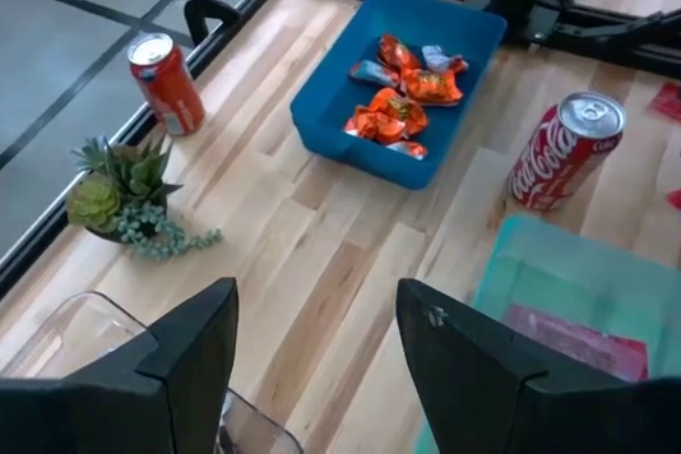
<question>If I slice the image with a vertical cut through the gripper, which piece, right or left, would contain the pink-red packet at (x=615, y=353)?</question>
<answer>right</answer>
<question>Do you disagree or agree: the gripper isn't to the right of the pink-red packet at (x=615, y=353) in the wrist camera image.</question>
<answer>agree</answer>
